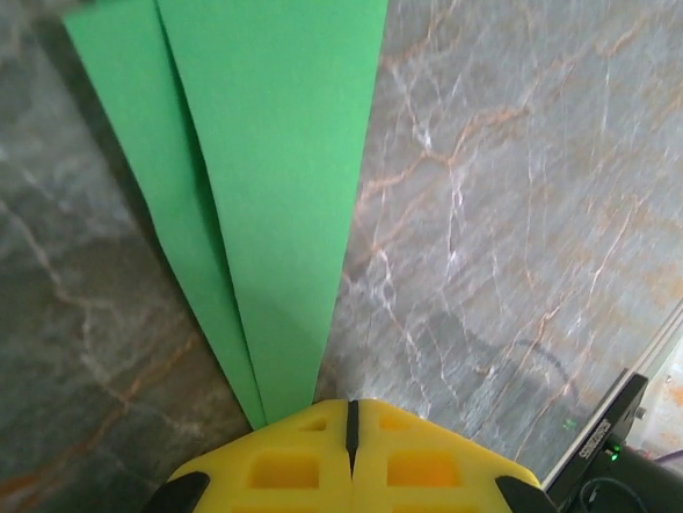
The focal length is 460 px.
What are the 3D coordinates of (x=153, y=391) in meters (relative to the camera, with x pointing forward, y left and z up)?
(0.062, 0.026, -0.018)

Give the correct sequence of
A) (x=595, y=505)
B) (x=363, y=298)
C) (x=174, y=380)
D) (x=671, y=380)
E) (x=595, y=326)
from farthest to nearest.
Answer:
(x=671, y=380)
(x=595, y=505)
(x=595, y=326)
(x=363, y=298)
(x=174, y=380)

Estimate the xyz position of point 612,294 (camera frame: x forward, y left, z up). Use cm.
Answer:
(22.7, -13.7, -1.9)

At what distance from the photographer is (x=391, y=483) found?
70mm

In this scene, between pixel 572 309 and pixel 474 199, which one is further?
pixel 572 309

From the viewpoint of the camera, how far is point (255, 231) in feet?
0.204

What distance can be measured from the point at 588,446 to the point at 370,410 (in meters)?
0.306

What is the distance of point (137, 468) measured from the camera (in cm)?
6.4

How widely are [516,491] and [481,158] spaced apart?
0.066 m

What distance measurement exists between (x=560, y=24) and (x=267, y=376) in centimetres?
9.9

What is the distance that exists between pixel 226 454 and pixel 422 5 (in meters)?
0.076

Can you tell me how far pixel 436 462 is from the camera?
0.070 m

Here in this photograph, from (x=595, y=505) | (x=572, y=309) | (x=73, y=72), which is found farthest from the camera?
(x=595, y=505)

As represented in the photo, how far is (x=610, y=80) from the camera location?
0.133 metres

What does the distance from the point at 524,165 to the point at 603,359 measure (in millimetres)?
205

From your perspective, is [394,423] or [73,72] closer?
[73,72]

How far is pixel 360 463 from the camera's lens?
6.6 cm

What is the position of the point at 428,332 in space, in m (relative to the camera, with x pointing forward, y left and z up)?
(0.108, -0.021, -0.018)

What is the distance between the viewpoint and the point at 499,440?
0.582ft

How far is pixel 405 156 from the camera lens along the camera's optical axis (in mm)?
81

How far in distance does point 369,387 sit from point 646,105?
14.9 centimetres

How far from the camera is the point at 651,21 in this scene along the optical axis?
5.50 inches

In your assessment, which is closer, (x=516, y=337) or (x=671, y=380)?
(x=516, y=337)
